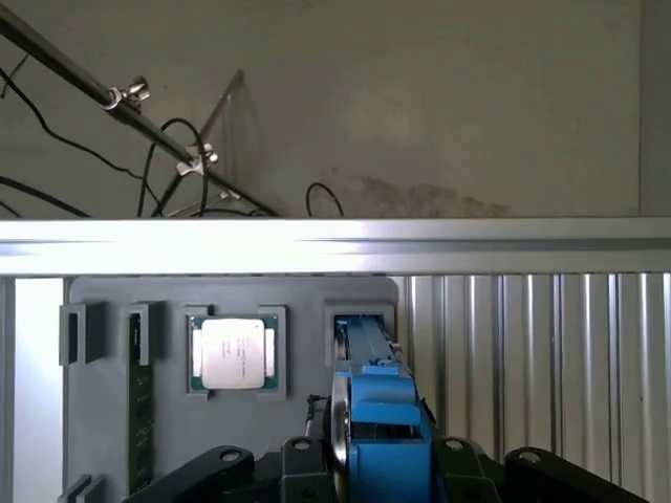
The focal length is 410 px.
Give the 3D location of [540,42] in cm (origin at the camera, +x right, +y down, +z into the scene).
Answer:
(58.1, -60.5, 115.2)

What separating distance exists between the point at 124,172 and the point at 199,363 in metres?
1.00

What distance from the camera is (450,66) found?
1138 millimetres

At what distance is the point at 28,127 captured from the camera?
108.3cm

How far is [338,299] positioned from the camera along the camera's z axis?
0.848ft

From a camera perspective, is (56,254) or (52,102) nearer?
(56,254)

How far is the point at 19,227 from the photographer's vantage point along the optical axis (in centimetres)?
26.4

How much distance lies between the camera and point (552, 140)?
1142 millimetres

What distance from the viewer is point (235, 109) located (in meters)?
1.10

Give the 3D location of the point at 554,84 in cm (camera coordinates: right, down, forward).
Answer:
(61.7, -48.4, 114.9)

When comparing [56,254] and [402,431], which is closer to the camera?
[402,431]

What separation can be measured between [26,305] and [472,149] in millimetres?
1093

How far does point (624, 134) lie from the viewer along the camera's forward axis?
1146 mm

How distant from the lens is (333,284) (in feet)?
0.88

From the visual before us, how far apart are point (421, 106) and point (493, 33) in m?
0.30

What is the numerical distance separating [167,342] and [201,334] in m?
0.03

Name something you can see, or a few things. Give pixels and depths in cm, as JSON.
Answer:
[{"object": "disk", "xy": [381, 420], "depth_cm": 10.2}, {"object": "CPU chip", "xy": [233, 353], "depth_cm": 24.8}]

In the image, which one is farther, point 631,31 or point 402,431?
point 631,31
